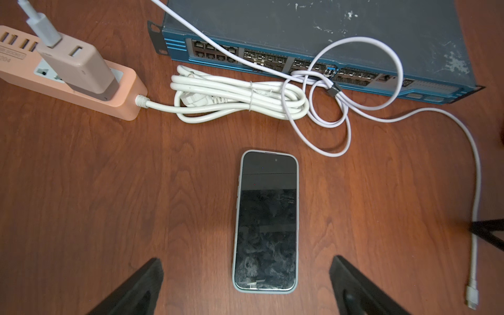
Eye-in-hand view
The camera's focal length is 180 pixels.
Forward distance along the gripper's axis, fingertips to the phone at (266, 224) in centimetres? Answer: Around 9.1 centimetres to go.
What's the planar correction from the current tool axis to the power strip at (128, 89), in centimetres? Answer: Shift 13.4 centimetres to the left and 6.7 centimetres up.
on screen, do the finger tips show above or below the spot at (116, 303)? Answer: The finger tips appear above the spot at (116, 303) in the photo.
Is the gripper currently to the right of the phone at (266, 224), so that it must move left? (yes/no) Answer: no
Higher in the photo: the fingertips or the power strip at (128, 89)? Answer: In the photo, the power strip at (128, 89) appears higher than the fingertips.
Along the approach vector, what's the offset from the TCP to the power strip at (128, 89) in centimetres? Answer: About 14.9 centimetres.
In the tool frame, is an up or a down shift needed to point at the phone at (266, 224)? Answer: In the gripper's frame, pointing straight at the phone at (266, 224) requires the gripper to move down.
